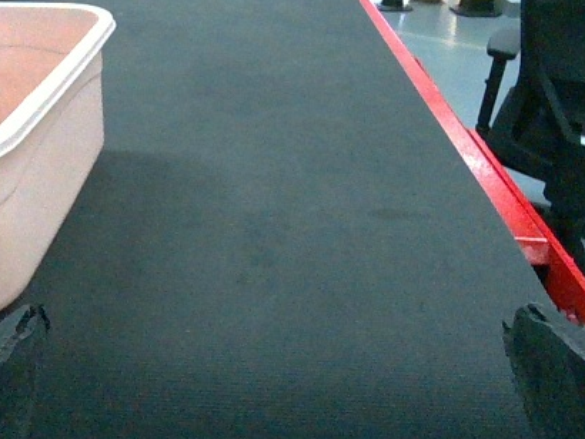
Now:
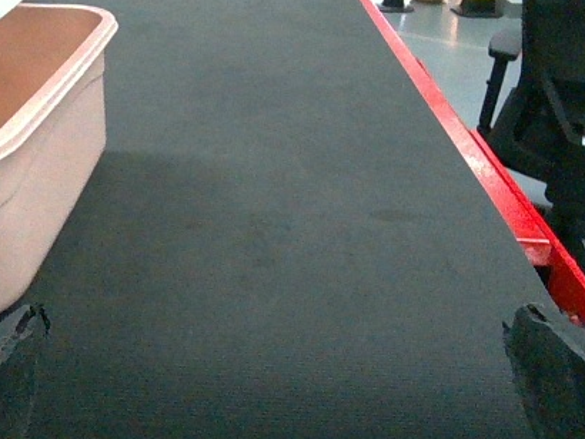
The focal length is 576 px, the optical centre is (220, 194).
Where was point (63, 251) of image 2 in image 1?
[61, 250]
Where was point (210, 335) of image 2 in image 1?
[208, 334]
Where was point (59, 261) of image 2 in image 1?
[57, 260]
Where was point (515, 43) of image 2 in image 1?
[514, 42]
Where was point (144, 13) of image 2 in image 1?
[143, 12]
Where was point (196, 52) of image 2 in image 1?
[194, 51]
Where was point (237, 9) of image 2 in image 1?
[236, 8]
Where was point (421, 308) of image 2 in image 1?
[419, 306]
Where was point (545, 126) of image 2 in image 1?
[544, 125]
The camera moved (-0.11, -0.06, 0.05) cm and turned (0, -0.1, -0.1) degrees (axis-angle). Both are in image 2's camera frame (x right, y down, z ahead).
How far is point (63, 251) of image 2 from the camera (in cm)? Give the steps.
In image 1: (61, 250)
Lens distortion: small
With the camera's turn undone = (61, 250) rotated by (0, 0.1, 0.1) degrees = (62, 250)
Shift in x = 62 - 63 = -1 px, too small to triangulate
Estimated depth: about 46.7 cm
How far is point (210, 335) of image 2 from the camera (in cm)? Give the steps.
In image 1: (208, 334)
Lens distortion: small
With the camera's turn undone = (208, 334) rotated by (0, 0.1, 0.1) degrees = (209, 334)
Shift in x = 209 - 210 = -1 px, too small to triangulate
Estimated depth: about 39.4 cm
